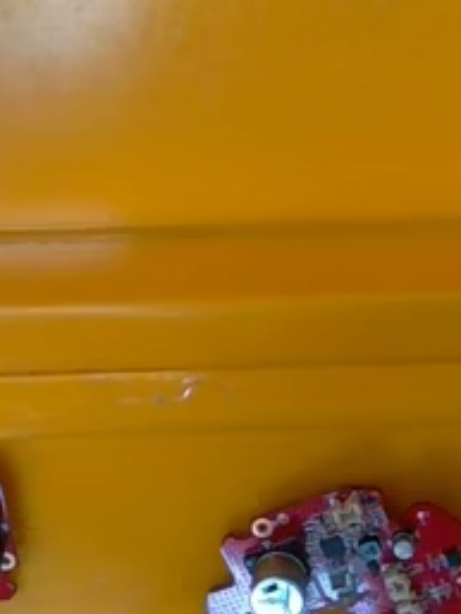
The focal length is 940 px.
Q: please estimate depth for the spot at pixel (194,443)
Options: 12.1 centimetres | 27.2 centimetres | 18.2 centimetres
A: 27.2 centimetres
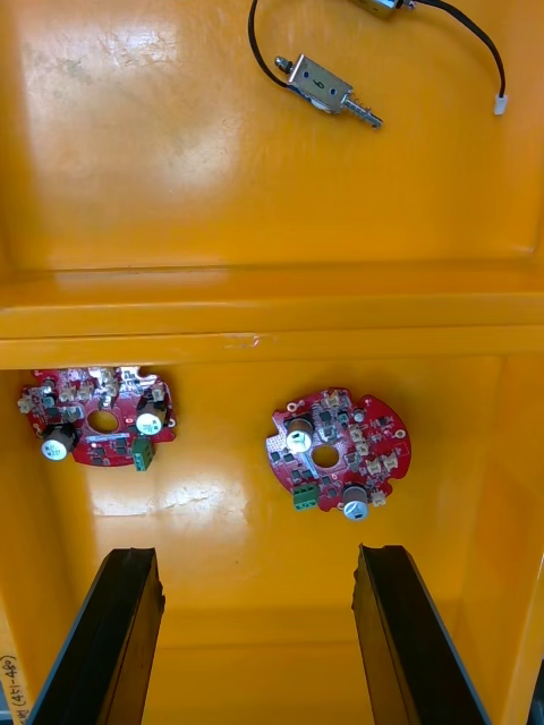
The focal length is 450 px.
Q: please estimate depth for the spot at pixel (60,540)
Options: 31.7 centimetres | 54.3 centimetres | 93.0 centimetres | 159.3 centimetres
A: 31.7 centimetres
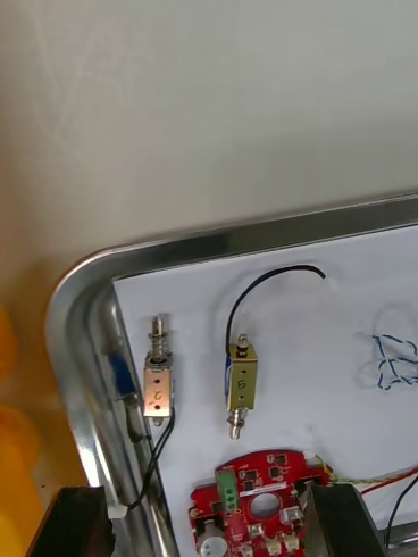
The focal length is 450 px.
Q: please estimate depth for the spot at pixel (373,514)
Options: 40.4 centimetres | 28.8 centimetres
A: 28.8 centimetres
